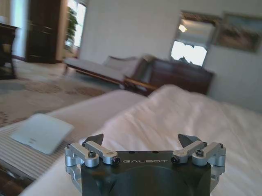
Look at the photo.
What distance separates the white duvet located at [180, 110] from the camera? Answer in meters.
0.90
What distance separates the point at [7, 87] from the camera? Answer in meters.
2.19
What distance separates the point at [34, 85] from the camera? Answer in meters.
2.52
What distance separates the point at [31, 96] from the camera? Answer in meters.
2.10
